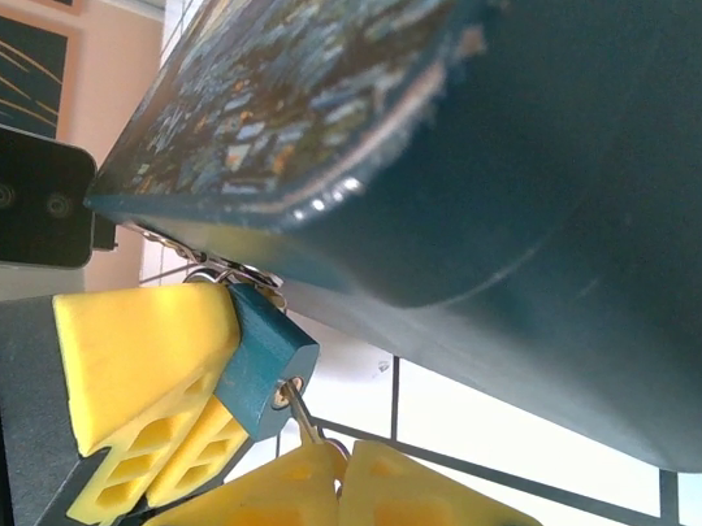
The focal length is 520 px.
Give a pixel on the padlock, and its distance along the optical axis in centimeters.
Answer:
(268,356), 10.5 centimeters

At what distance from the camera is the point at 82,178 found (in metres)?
0.174

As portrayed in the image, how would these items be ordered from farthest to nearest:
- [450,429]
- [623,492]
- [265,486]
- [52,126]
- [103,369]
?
1. [52,126]
2. [450,429]
3. [623,492]
4. [103,369]
5. [265,486]

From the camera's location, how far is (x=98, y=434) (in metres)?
0.095

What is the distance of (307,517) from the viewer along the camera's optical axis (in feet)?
0.214

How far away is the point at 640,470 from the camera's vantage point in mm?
124

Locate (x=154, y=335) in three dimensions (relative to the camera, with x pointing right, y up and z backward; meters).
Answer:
(-0.041, -0.015, -0.103)

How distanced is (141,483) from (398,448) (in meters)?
0.106

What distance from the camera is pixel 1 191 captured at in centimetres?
15.2

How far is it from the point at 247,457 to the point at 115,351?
0.230m

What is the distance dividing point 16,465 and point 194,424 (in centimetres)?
3.9

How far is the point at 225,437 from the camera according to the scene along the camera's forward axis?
0.423 ft

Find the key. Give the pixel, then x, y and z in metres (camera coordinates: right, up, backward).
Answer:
[298, 405], at (-0.011, -0.031, -0.109)

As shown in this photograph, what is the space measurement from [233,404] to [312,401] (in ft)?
0.488

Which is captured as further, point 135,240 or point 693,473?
point 135,240

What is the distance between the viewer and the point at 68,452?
0.098 meters

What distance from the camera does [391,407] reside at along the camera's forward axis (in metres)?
0.202

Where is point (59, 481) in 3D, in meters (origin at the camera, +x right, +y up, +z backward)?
(-0.059, -0.044, -0.098)

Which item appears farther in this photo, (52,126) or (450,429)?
(52,126)
